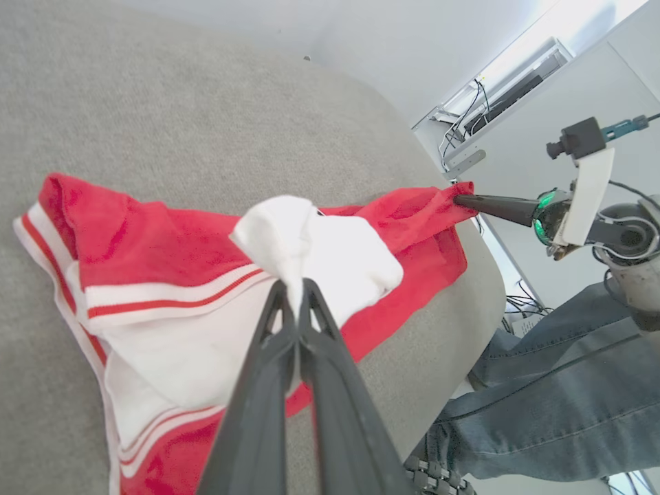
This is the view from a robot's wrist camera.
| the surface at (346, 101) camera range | 0.45m. |
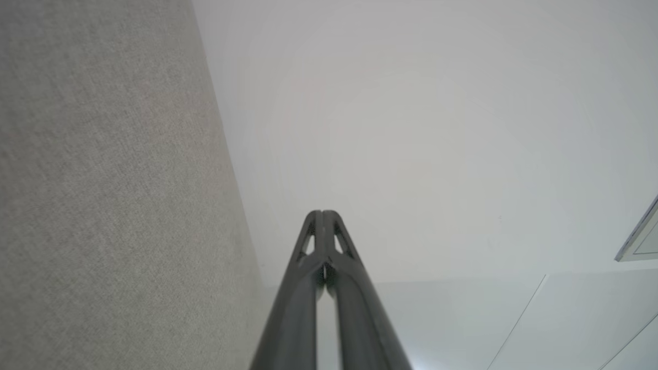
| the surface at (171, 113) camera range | 0.25m. |
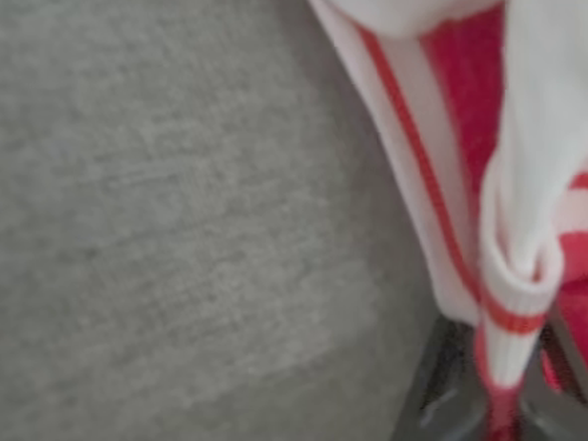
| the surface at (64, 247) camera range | 0.10m. |
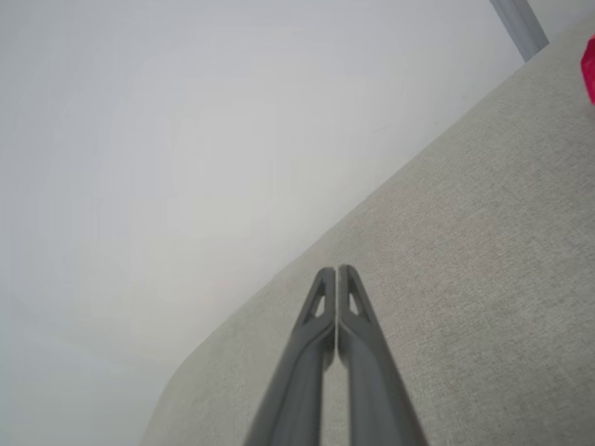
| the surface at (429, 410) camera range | 0.18m. |
